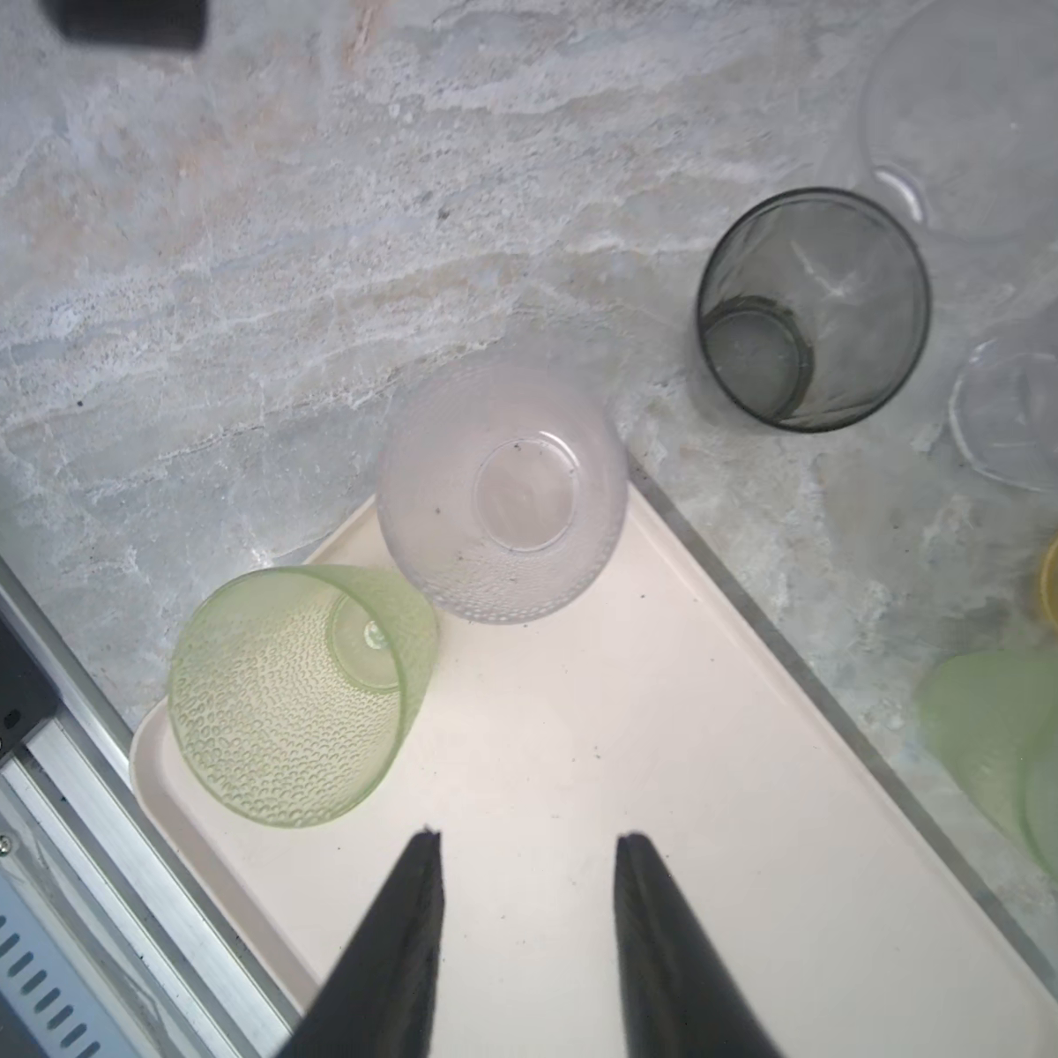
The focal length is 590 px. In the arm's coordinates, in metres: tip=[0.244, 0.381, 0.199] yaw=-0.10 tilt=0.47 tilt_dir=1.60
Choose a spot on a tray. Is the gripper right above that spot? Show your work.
Tray: at (643, 779)
Spot straight below the gripper: (551, 644)
Error right in the picture ~ 0.043 m
Error up in the picture ~ -0.059 m
Picture right, in the arm's axes = (cos(yaw), sin(yaw)) = (cos(-0.10), sin(-0.10)) = (0.995, -0.100)
Picture up, in the arm's axes = (-sin(yaw), cos(yaw)) = (0.100, 0.995)
Move = error right * picture right + error up * picture up = 0.043 * (0.995, -0.100) + (-0.059) * (0.100, 0.995) = (0.037, -0.063) m
Target = tip + move = (0.244, 0.381) + (0.037, -0.063) = (0.281, 0.318) m
Distance to move = sqrt(0.037**2 + (-0.063)**2) = 0.073 m
Lined up (within 0.02 m)? 0.073 >= 0.02, so no
